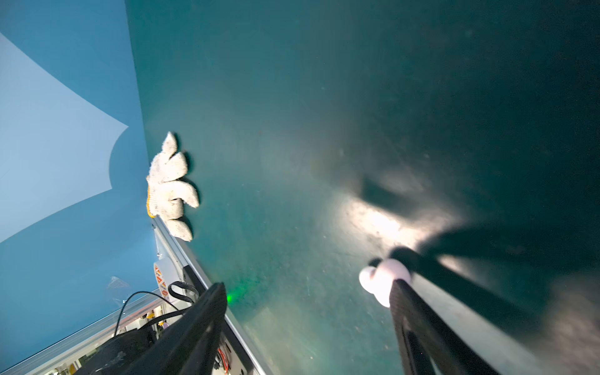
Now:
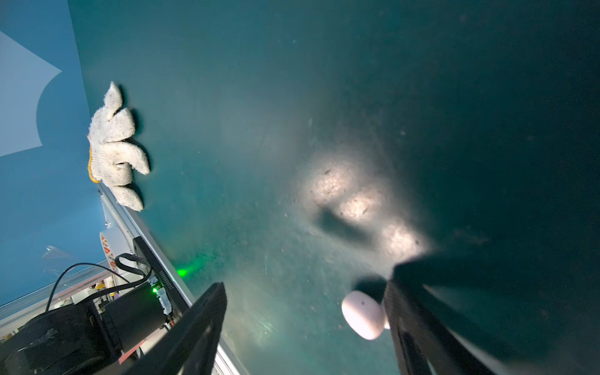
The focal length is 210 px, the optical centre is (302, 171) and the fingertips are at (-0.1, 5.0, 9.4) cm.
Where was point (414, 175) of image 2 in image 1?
[442, 192]
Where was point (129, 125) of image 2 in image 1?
[182, 166]
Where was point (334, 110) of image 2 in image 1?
[362, 141]
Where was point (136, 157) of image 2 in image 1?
[188, 192]
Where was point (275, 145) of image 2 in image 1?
[311, 175]
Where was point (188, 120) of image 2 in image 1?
[234, 158]
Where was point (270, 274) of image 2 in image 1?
[312, 296]
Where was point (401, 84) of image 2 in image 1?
[420, 115]
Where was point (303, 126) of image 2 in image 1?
[335, 156]
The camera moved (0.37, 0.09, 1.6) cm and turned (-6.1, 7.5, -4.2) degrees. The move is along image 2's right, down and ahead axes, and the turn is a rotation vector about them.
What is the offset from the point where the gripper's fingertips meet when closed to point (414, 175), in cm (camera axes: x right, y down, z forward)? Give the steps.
Match in image 1: (442, 192)
Lens distortion: small
Corrected for the turn = (442, 192) rotated by (6.1, -7.5, 4.2) degrees = (404, 177)
Disparity in x = 404 − 414 = -10 px
Pixels from centre = 404 − 302 = 102 px
Depth = (focal length × move right − pixels from centre × move ahead) / disparity = (210 × 0.37 − 102 × 1.6) / (-10) = (77.7 − 163.2) / (-10) = -85.5 / (-10) = 8.6 cm
Right of the camera = (x − centre x) × depth / focal length = (414 − 302) × 8.6 / 210 = 4.6 cm
Down from the camera = (y − centre y) × depth / focal length = (175 − 171) × 8.6 / 210 = 0.2 cm
From the fingertips = (right, down, depth) − fingertips = (4.6, 0.2, 8.6) − (-0.1, 5.0, 9.4) = (4.7, -4.8, -0.8) cm
Between the fingers? no
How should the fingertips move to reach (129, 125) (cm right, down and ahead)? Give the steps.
Match in image 1: (182, 166)
Lens distortion: small, but non-square pixels can throw off triangulation
Depth by eye ≈ 23.3 cm
Right of the camera ≈ -19.3 cm
Down from the camera ≈ -4.7 cm
From the fingertips = (right, down, depth) − fingertips = (-19.3, -4.7, 23.3) − (-0.1, 5.0, 9.4) = (-19.2, -9.7, 13.9) cm
Between the fingers? no
